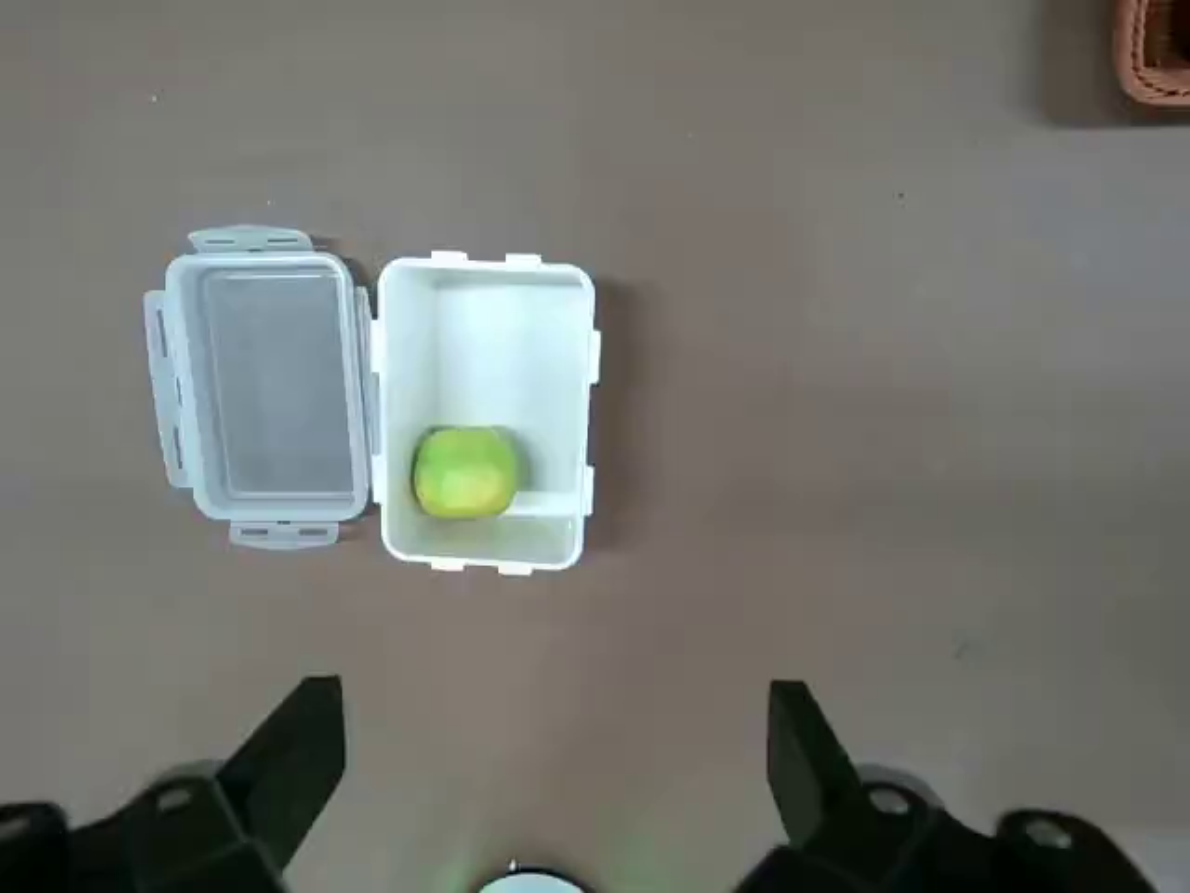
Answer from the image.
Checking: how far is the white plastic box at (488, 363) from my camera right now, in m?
0.602 m
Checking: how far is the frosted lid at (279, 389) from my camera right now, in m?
0.616 m
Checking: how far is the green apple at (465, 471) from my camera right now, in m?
0.540 m
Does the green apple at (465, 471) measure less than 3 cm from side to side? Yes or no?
no
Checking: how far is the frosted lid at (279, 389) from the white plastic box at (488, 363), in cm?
18.3 cm
